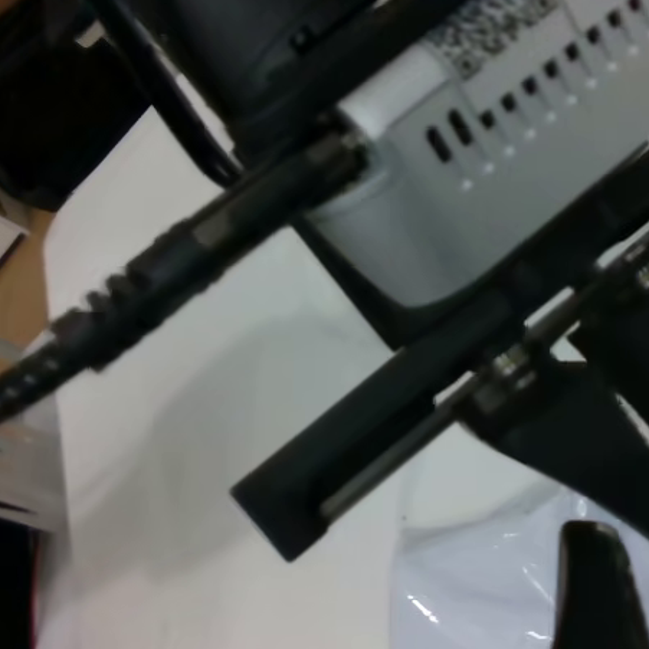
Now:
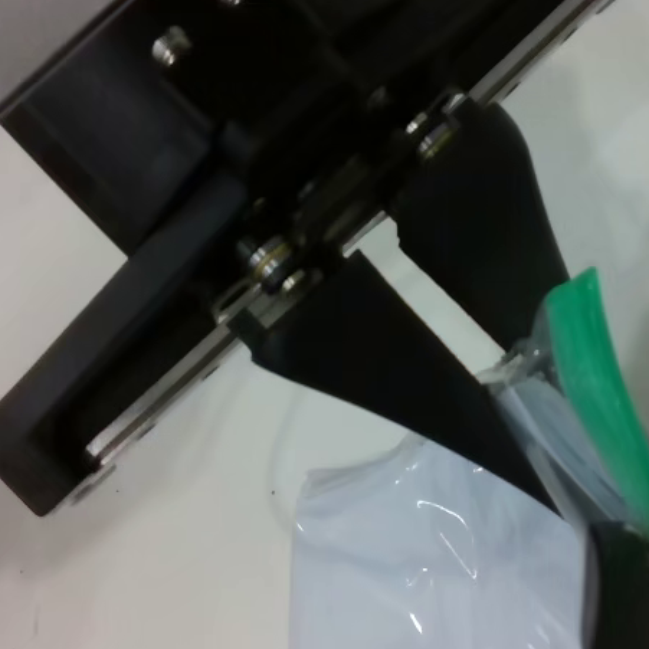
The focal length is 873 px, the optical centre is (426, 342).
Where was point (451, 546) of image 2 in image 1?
hidden
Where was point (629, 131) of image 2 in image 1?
out of view
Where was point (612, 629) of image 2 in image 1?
on the gripper
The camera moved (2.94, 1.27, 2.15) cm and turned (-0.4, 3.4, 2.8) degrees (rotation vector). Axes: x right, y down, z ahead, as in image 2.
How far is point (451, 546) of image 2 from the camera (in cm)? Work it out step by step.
In image 1: hidden, so can't triangulate
Depth ≈ 26.4 cm
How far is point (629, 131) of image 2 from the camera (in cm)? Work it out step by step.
In image 1: out of view, so can't triangulate
Depth ≈ 28.6 cm
